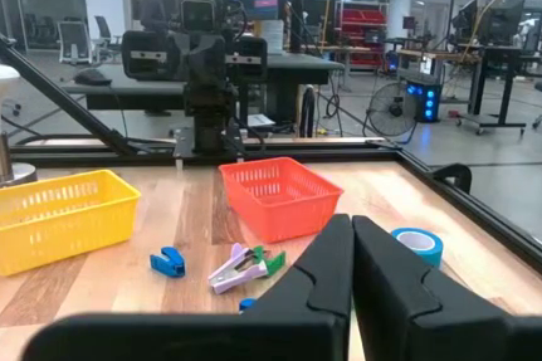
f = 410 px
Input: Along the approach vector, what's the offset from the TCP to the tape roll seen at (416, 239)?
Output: 31.5 centimeters
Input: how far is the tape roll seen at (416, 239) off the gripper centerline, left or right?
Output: right 11.0 centimeters
